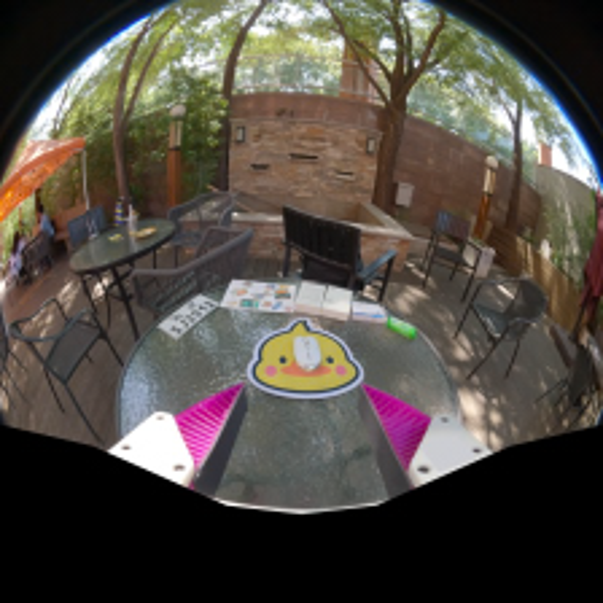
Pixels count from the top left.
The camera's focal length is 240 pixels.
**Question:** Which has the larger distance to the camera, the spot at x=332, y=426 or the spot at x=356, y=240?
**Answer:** The spot at x=356, y=240

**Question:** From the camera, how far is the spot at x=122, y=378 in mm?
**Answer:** 380 mm

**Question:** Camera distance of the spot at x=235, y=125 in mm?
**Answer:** 3055 mm

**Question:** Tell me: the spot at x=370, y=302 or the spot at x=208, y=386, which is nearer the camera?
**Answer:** The spot at x=208, y=386

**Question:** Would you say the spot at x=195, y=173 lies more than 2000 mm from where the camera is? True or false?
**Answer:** True

